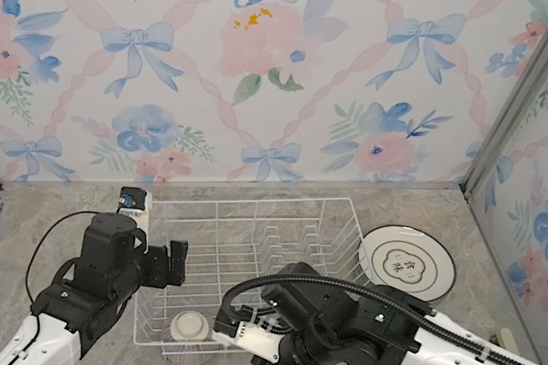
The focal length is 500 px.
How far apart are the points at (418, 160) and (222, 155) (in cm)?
47.7
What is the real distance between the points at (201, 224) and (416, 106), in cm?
54.3
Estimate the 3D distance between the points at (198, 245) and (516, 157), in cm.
72.9
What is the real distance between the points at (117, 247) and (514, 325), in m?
0.86
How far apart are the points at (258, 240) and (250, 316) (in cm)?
53.5
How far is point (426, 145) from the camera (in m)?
1.18
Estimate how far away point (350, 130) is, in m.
1.15
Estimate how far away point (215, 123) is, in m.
1.13
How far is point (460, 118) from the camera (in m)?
1.12
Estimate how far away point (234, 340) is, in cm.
63.8
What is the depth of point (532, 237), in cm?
104.1
